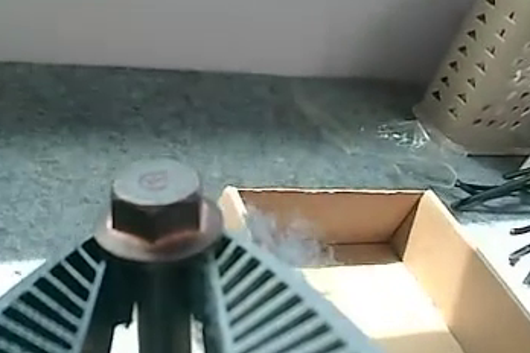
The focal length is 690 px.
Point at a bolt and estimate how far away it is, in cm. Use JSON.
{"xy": [157, 198], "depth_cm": 11.2}
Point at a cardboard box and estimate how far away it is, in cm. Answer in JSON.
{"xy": [408, 279], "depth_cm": 44.3}
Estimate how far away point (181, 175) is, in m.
0.117
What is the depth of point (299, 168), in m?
0.513
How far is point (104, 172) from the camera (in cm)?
44.4
